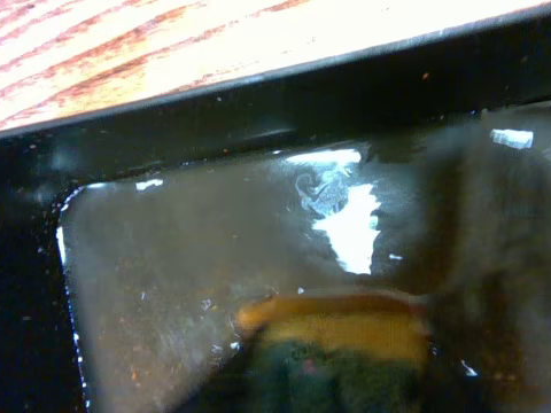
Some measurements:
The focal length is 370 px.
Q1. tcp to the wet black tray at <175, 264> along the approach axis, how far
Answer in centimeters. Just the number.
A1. 1.6

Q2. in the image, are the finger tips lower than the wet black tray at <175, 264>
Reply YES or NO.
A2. YES

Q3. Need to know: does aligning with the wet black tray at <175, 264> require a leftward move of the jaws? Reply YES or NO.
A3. YES

